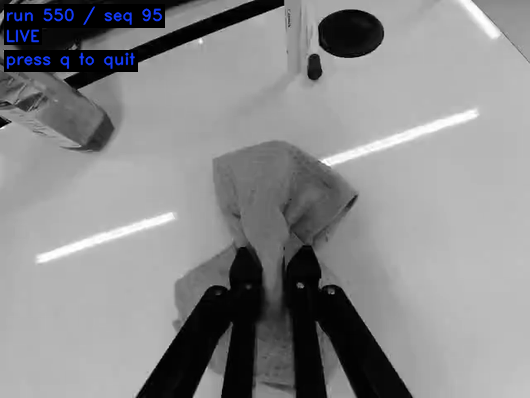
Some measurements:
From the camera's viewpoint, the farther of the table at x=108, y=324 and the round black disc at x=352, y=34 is the round black disc.
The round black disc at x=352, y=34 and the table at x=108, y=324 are 0.466 m apart.
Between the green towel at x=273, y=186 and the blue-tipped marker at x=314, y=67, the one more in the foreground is the green towel.
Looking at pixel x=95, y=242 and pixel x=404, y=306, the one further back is pixel x=95, y=242.
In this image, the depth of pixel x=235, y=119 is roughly 0.257 m.
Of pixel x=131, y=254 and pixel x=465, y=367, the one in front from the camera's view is pixel x=465, y=367.
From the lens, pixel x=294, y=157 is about 0.155 m away.
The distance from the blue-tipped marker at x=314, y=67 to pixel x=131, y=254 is 0.316 m.
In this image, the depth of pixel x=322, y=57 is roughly 0.265 m.
